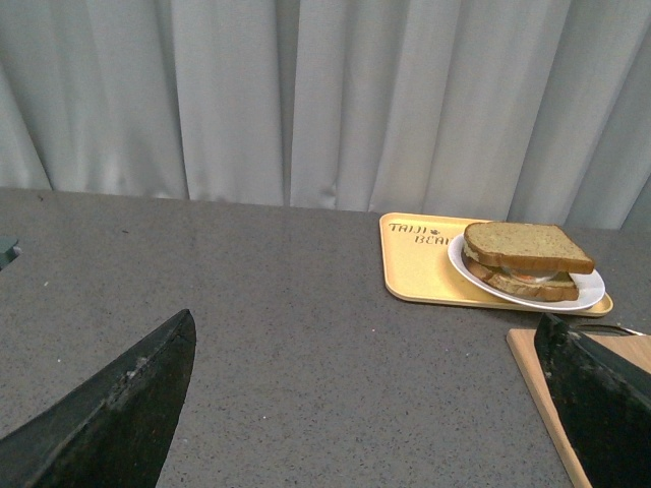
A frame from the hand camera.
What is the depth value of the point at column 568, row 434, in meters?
0.087 m or so.
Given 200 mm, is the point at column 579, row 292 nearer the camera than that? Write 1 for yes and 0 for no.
0
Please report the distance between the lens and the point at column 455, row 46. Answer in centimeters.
Depth: 58.9 cm.
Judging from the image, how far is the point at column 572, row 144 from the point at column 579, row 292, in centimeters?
It comes to 28.2 cm.
